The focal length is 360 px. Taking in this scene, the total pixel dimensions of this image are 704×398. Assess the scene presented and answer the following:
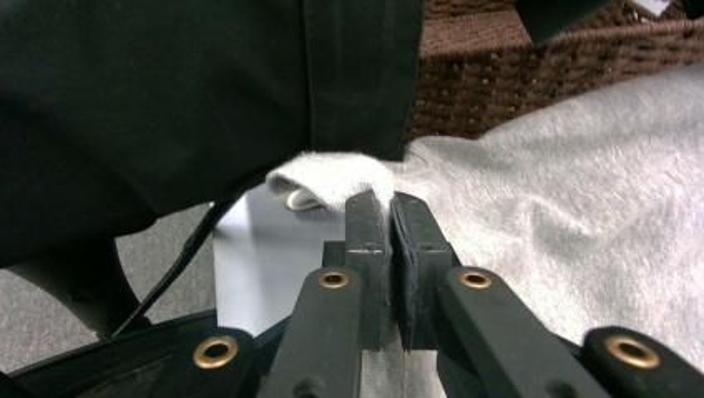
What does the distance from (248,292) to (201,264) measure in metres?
0.820

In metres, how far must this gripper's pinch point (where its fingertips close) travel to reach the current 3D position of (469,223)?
0.092

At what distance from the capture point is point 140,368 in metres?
0.342

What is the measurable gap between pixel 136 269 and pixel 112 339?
2.065 feet

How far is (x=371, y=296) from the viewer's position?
0.268ft

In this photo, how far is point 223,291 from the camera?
0.239m

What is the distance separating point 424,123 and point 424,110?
1.0 centimetres

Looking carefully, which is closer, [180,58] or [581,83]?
[180,58]

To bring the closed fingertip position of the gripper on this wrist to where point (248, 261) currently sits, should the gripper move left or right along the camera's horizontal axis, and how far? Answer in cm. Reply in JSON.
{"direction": "left", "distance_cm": 8.1}

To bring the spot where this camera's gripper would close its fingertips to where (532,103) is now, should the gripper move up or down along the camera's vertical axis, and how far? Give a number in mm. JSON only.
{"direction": "up", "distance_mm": 72}

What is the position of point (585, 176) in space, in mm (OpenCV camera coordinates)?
(130, -13, 198)

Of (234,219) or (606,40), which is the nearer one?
(606,40)

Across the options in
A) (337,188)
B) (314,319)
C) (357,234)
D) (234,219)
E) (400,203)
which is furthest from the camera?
(234,219)

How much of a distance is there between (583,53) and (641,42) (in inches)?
1.56

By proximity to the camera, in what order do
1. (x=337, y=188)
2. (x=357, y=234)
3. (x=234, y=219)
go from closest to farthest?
1. (x=357, y=234)
2. (x=337, y=188)
3. (x=234, y=219)

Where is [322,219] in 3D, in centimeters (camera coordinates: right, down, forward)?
(-2.1, 1.5, 27.7)

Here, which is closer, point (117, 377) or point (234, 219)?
point (234, 219)

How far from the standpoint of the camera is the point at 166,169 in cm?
17.8

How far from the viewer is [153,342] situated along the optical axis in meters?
0.377

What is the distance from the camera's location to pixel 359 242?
0.085m

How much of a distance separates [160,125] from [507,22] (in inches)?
17.84

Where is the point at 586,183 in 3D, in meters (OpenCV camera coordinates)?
(0.130, -0.009, 0.196)

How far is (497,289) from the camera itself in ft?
0.229

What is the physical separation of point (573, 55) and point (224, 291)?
0.265 metres

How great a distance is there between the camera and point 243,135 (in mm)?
175

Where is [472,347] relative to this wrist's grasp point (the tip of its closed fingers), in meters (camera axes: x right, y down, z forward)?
(0.011, 0.016, -0.052)

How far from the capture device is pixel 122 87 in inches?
6.07
